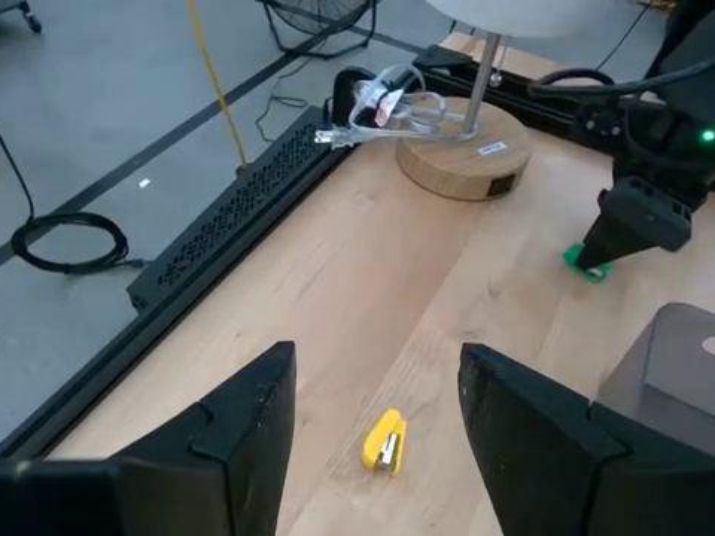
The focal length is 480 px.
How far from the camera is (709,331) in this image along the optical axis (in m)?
0.325

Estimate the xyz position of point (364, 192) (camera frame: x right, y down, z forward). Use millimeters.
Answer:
(6, -76, 492)

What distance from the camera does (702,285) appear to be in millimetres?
448

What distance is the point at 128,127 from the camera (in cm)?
196.0

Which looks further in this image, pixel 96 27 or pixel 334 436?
pixel 96 27

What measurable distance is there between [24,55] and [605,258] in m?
2.808

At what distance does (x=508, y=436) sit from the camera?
0.083 metres

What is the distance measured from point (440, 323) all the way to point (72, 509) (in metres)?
0.374

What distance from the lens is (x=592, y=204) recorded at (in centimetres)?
50.6

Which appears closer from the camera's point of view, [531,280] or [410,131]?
[531,280]

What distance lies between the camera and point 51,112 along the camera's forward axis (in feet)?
6.535

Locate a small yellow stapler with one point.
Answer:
(385,444)

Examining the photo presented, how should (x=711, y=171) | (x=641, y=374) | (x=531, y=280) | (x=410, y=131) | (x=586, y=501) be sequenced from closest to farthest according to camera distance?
1. (x=586, y=501)
2. (x=641, y=374)
3. (x=711, y=171)
4. (x=531, y=280)
5. (x=410, y=131)

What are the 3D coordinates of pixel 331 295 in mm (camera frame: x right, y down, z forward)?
(-22, 23, 407)

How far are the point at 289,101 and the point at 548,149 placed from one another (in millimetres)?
1788

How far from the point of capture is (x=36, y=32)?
242.1 centimetres

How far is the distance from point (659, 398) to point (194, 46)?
103.29 inches

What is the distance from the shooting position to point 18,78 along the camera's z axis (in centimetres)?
213.9
